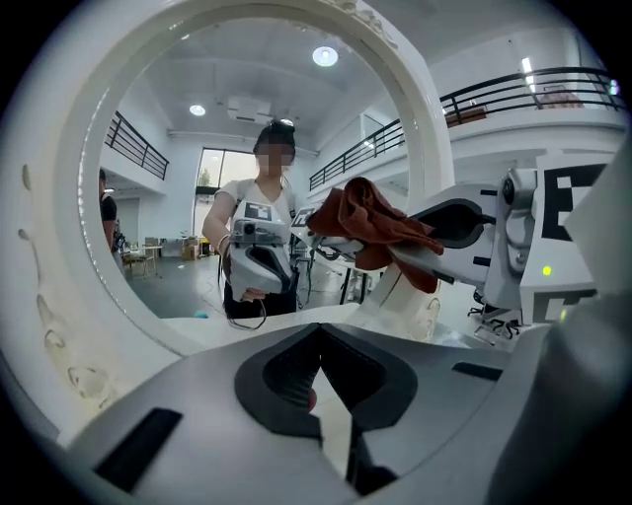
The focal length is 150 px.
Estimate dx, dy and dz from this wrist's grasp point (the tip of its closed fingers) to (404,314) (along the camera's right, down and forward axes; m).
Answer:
(0.118, 0.038, 0.078)

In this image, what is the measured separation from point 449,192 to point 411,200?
0.132 metres

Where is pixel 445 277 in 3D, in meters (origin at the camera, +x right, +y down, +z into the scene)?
(0.105, 0.022, 0.098)

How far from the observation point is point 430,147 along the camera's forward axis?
0.189 meters

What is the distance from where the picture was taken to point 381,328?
183mm

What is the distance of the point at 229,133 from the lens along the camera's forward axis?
168.33 inches

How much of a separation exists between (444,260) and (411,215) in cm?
5.9

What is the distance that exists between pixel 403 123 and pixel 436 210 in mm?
237

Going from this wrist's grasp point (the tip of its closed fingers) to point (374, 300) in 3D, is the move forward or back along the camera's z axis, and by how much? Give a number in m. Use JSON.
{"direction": "forward", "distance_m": 0.098}

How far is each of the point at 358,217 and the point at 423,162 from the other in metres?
0.221

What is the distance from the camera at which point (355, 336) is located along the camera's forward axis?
0.275 ft

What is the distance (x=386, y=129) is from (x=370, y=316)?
4.365 meters

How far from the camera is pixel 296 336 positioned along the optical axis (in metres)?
0.085

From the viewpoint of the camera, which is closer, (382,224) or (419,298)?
(382,224)

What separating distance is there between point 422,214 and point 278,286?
0.160 m

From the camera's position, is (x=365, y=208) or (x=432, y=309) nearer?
(x=365, y=208)

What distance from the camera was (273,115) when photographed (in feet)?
13.228

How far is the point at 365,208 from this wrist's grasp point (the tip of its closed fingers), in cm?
9.6

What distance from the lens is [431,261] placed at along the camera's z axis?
104 mm

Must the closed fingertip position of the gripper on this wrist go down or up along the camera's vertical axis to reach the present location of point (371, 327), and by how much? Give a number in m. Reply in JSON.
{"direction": "down", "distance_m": 0.052}

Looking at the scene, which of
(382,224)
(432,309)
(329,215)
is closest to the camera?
(382,224)

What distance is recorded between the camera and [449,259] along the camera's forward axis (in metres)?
0.093

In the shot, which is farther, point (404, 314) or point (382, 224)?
point (404, 314)

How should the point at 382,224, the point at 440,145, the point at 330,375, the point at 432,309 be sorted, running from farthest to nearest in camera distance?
the point at 432,309 > the point at 440,145 > the point at 382,224 > the point at 330,375

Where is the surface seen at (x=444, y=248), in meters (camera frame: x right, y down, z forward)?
(0.104, -0.003, 0.099)

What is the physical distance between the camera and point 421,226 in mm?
117

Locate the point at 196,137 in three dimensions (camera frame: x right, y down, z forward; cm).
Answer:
(-463.1, -437.4, 392.0)
